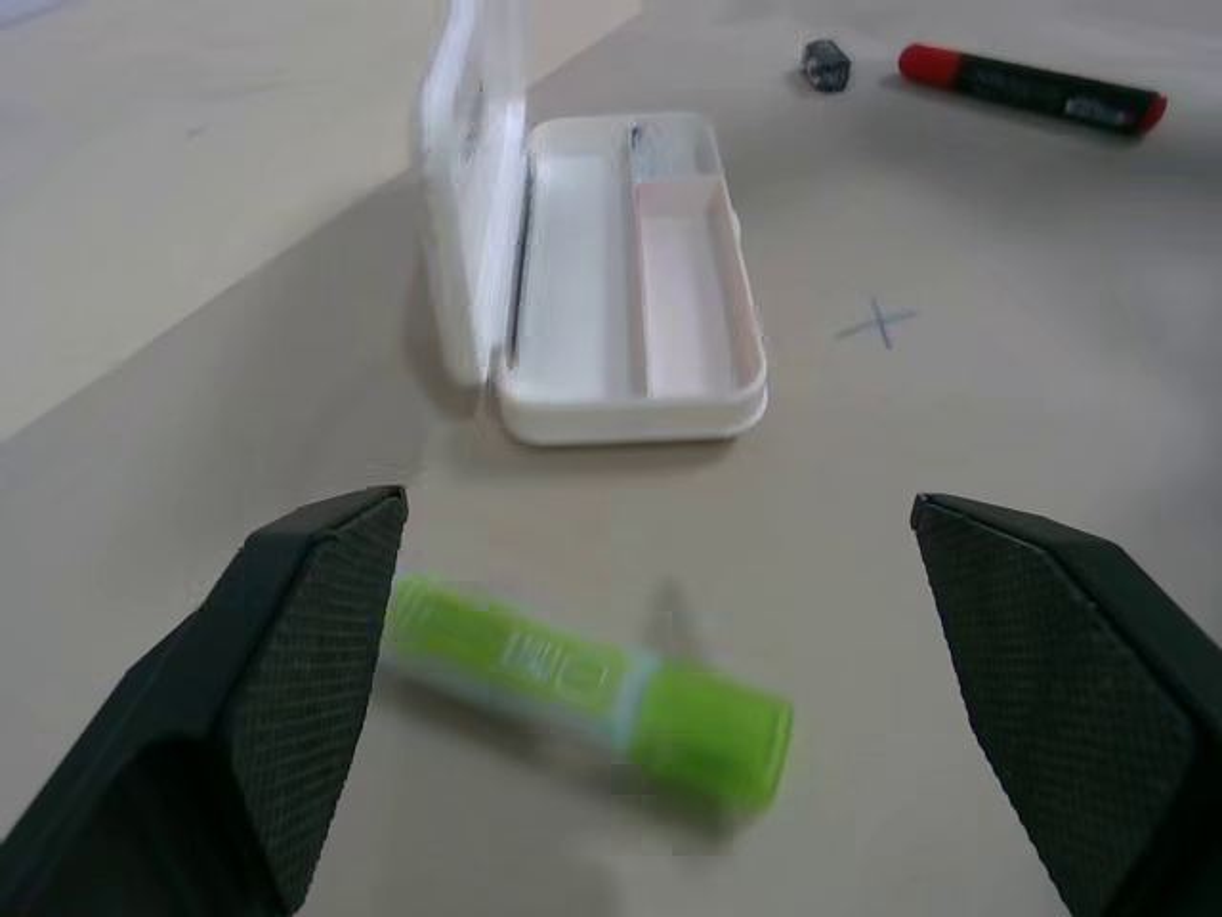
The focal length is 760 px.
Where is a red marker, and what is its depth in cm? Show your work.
Pixel: (1121, 109)
Endpoints: (899, 63), (1161, 117)
Apparent span = √((1161 - 899)² + (117 - 63)²) = 268 px
True span ≈ 13.1 cm
Depth = focal length × true span / apparent span = 760 × 13.1 / 268 = 37.1 cm
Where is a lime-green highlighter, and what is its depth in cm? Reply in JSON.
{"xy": [701, 734], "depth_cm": 16.2}
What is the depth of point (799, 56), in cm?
43.6
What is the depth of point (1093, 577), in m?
0.070
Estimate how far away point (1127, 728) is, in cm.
6.2
